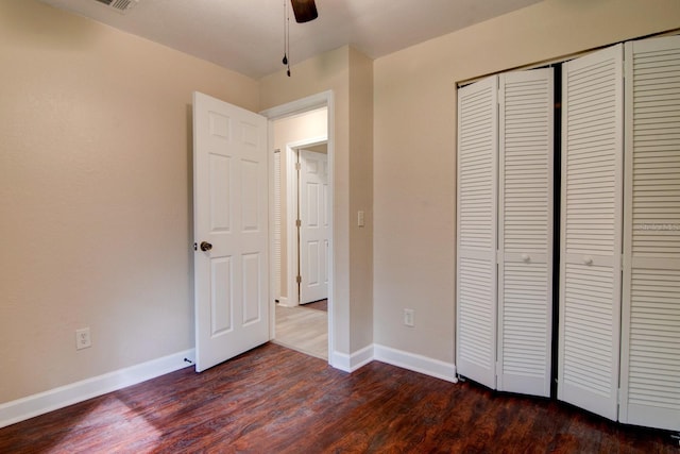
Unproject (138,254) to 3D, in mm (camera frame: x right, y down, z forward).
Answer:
(-1421, 195, 2291)

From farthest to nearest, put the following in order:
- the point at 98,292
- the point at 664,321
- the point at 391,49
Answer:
the point at 391,49 > the point at 98,292 > the point at 664,321

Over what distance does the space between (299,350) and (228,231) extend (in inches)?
46.7

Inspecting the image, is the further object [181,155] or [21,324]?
[181,155]

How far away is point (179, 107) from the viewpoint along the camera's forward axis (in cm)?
250

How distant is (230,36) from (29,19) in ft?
3.60

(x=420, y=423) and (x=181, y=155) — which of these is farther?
(x=181, y=155)

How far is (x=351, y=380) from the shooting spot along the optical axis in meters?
2.29

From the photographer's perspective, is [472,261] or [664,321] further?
[472,261]

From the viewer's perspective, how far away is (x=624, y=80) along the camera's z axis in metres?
1.68

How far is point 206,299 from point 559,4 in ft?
9.73

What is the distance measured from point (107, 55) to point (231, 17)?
2.84ft

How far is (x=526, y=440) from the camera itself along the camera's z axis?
1.65 meters

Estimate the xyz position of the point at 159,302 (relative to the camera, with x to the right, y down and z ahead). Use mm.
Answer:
(-1338, 560, 2410)

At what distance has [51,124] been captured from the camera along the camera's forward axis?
6.34 feet

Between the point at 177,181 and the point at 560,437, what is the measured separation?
2.90m

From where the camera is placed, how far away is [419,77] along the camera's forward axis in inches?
95.0

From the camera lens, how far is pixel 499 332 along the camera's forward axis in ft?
6.77

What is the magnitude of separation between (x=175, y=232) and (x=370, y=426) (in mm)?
1907

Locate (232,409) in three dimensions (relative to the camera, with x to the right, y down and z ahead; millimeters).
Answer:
(-641, 1086, 1929)

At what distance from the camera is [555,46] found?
1.91m

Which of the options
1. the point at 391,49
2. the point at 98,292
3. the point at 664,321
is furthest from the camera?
the point at 391,49

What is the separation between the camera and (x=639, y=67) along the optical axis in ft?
5.44
